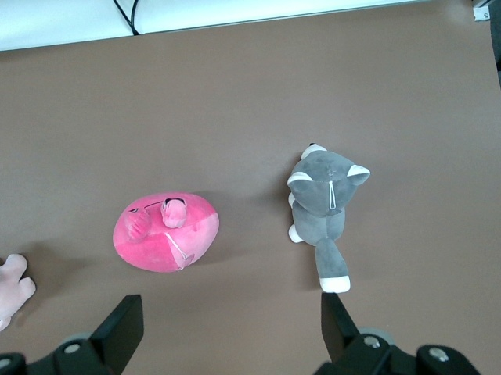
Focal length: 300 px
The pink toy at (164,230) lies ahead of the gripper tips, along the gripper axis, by 32.2 centimeters.
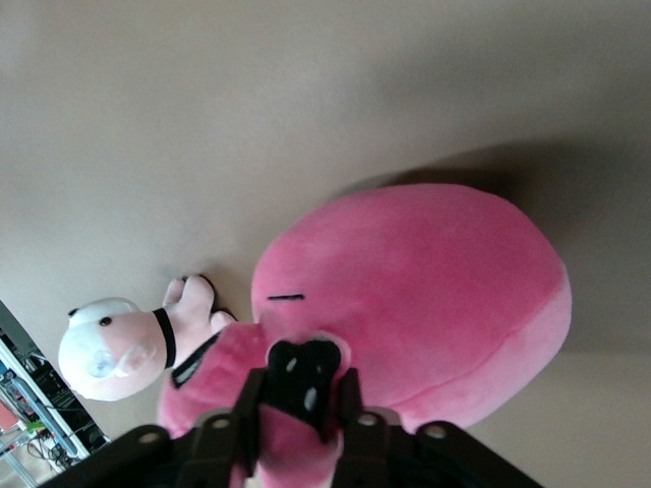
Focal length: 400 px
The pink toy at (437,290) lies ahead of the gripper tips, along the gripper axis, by 1.4 centimeters.
